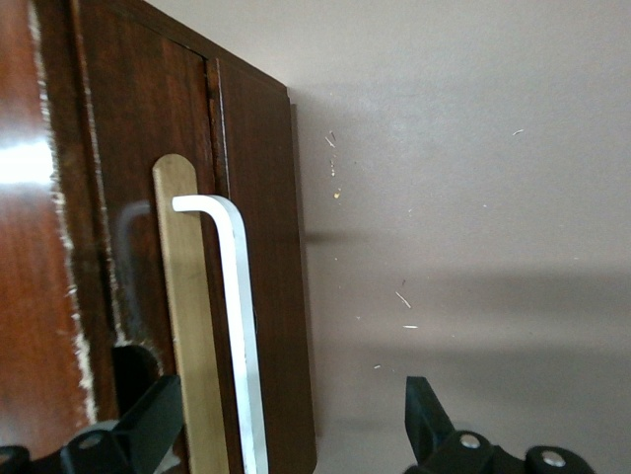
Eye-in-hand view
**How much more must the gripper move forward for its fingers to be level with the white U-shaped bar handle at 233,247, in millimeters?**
16

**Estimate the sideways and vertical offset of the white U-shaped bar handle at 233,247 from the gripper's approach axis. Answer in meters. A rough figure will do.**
left: 0.03; up: 0.06

